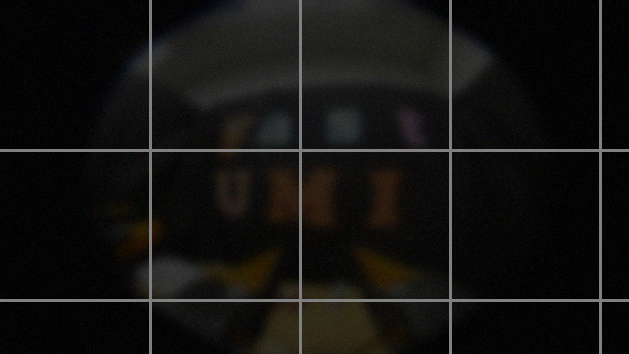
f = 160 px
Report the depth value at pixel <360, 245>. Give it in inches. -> 27.5 in
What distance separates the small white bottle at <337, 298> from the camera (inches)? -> 14.7 in
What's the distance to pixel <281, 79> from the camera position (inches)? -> 38.1 in
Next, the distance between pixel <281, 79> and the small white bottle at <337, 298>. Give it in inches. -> 59.4 in
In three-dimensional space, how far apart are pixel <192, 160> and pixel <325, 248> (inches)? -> 49.7 in
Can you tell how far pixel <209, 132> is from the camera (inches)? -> 39.6 in
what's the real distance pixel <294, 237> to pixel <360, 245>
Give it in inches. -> 13.5 in
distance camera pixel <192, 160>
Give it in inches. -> 39.8 in
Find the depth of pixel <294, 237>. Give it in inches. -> 30.1 in
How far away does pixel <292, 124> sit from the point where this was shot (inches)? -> 33.2 in
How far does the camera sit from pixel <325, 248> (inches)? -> 28.7 in
